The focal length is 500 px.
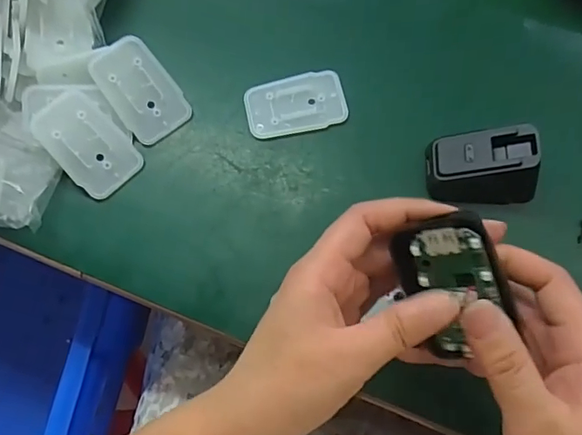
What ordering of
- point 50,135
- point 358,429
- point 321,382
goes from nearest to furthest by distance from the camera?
1. point 321,382
2. point 50,135
3. point 358,429

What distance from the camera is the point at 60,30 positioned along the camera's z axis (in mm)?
351

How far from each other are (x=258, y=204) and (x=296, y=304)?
0.429 ft

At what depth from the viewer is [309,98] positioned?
0.358m

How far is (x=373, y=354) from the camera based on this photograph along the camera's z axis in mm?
210

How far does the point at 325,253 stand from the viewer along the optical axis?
222 mm

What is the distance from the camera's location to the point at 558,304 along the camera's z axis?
0.223m

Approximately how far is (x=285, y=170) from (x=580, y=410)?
0.710ft

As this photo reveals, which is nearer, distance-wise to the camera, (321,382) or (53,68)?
(321,382)

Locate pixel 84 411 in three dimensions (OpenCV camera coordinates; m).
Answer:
(-0.175, 0.164, 0.426)

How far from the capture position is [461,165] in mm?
314

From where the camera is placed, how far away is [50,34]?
13.71 inches

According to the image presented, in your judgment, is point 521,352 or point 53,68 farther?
point 53,68

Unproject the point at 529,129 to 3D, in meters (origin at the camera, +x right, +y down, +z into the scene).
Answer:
(0.144, -0.053, 0.304)

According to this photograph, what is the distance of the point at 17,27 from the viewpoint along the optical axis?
0.346 metres

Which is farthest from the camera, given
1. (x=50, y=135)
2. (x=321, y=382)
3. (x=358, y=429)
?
(x=358, y=429)

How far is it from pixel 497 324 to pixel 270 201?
0.171m

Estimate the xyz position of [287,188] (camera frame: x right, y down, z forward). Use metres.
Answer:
(-0.002, -0.020, 0.340)

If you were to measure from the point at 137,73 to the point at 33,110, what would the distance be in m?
0.072

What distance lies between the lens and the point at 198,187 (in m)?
0.344

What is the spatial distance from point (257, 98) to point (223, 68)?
13.0 centimetres

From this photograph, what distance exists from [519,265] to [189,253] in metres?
0.197

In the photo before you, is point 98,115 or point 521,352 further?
point 98,115
